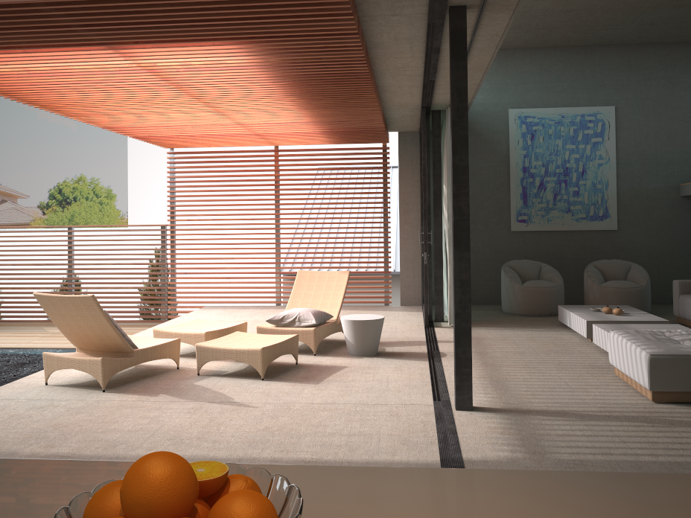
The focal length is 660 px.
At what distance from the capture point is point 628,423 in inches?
177

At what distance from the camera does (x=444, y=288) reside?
9.86 m

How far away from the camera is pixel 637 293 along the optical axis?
9361mm

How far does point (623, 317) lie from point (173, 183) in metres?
7.72

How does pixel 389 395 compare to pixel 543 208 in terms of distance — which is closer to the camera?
pixel 389 395

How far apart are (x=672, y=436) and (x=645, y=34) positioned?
7.94m

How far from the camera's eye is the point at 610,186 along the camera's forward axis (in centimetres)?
1078

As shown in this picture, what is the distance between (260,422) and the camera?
4.69 metres

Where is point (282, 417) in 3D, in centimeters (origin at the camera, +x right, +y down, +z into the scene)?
(-45, 113, 480)

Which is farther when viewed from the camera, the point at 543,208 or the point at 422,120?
the point at 543,208

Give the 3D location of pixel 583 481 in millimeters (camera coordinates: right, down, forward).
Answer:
(408, 381, 1154)

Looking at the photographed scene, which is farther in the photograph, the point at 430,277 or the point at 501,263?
the point at 501,263

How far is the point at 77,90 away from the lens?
6624mm

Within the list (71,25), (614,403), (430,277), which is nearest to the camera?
(71,25)

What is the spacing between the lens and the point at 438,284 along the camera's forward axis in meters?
9.16

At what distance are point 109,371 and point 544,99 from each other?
8279mm

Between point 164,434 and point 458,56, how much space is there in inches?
131

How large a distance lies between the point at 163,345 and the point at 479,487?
5478 mm

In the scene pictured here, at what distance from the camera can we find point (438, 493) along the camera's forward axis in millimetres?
1114

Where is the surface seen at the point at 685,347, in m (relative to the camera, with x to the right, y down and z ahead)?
(2.58, 0.67, 5.03)

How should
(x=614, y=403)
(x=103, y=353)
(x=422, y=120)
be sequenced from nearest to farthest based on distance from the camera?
(x=614, y=403) < (x=103, y=353) < (x=422, y=120)

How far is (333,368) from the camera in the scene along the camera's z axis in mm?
6394

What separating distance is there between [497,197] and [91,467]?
1031cm
